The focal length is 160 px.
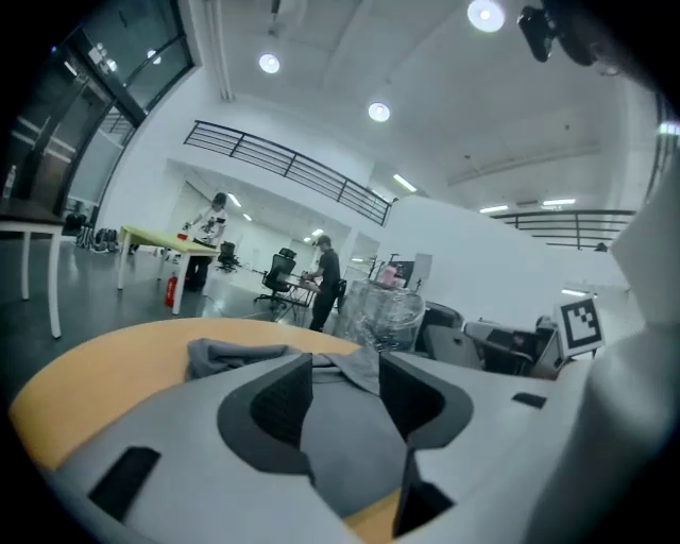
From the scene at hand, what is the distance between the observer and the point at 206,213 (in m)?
1.988

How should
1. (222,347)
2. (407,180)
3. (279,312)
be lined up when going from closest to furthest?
(222,347) < (279,312) < (407,180)

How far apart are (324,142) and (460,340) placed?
528.7cm

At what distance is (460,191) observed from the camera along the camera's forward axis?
533.2 centimetres

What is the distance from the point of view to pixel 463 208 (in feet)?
7.645

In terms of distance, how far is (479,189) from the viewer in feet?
15.420

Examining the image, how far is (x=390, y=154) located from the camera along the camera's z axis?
4.397 meters

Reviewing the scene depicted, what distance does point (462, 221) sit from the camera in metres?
2.306

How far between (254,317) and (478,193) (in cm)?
825.1

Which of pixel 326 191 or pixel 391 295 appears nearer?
pixel 391 295

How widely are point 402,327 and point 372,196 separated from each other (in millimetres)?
4250

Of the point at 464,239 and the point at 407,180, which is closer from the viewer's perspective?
the point at 464,239

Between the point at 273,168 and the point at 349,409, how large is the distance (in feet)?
15.224

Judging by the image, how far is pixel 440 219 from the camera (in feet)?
9.079

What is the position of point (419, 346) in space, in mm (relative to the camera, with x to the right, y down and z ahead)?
(758, 733, 1443)

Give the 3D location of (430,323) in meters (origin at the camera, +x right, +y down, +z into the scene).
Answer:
(0.895, 0.510, 1.489)

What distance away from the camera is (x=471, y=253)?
2049 millimetres

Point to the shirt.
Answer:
(346,436)
